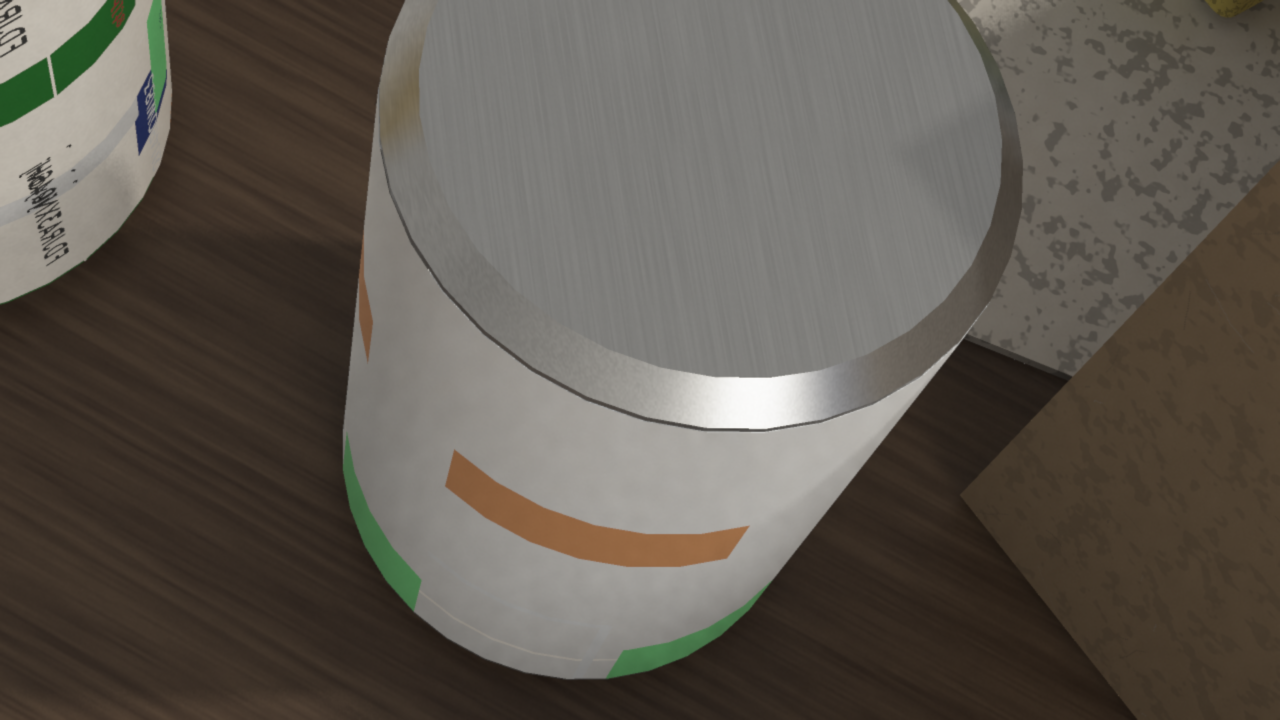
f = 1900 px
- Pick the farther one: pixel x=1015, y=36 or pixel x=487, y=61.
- Pixel x=1015, y=36.
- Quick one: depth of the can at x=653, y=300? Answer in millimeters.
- 199 mm.
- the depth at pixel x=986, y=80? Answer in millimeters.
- 218 mm.
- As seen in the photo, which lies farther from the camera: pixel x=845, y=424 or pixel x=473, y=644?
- Pixel x=473, y=644.
